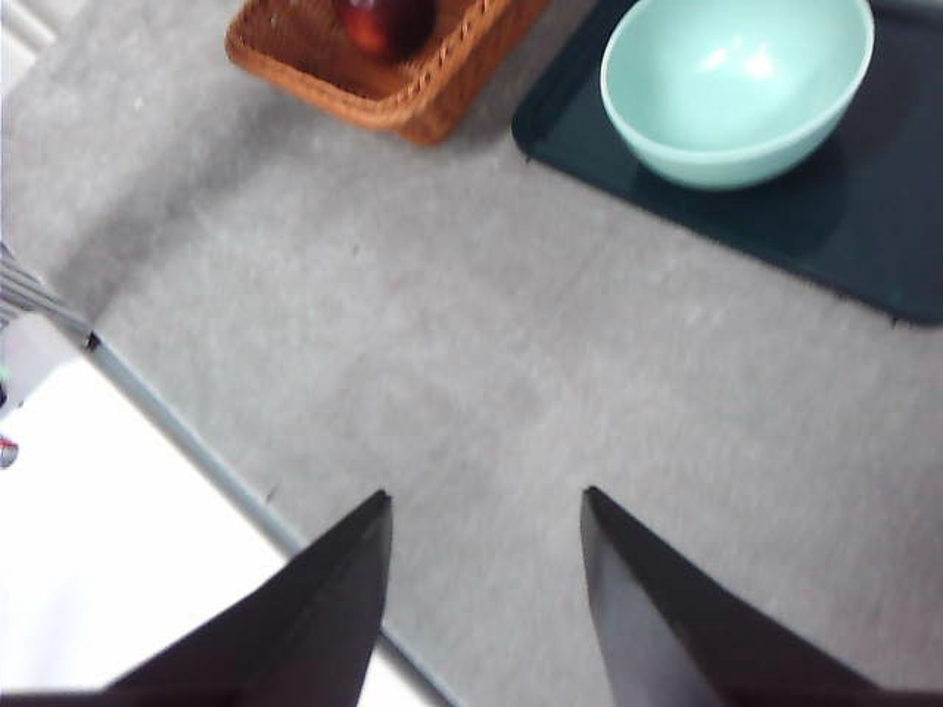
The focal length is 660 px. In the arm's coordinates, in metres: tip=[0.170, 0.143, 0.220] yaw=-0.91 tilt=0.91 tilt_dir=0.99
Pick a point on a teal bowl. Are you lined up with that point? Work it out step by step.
Teal bowl: pixel (725, 92)
Spot straight below the gripper: (656, 616)
Gap right in the image: about 0.070 m
Gap up in the image: about 0.268 m
Image right, in the arm's axes = (cos(yaw), sin(yaw)) = (cos(-0.91), sin(-0.91)) = (0.614, -0.790)
Image up, in the arm's axes = (-sin(yaw), cos(yaw)) = (0.790, 0.614)
Move = gap right * image right + gap up * image up = 0.070 * (0.614, -0.790) + 0.268 * (0.790, 0.614) = (0.255, 0.109) m
Target = tip + move = (0.170, 0.143) + (0.255, 0.109) = (0.425, 0.252) m
Length of the move = sqrt(0.255^2 + 0.109^2) = 0.277 m
Lined up (within 0.02 m)? 0.277 >= 0.02, so no
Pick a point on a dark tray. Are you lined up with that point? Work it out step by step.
Dark tray: pixel (849, 221)
Spot straight below the gripper: (656, 616)
Gap right in the image: about 0.111 m
Gap up in the image: about 0.174 m
Image right, in the arm's axes = (cos(yaw), sin(yaw)) = (cos(-0.91), sin(-0.91)) = (0.614, -0.790)
Image up, in the arm's axes = (-sin(yaw), cos(yaw)) = (0.790, 0.614)
Move = gap right * image right + gap up * image up = 0.111 * (0.614, -0.790) + 0.174 * (0.790, 0.614) = (0.206, 0.019) m
Target = tip + move = (0.170, 0.143) + (0.206, 0.019) = (0.376, 0.162) m
Length of the move = sqrt(0.206^2 + 0.019^2) = 0.207 m
Lined up (within 0.02 m)? 0.207 >= 0.02, so no
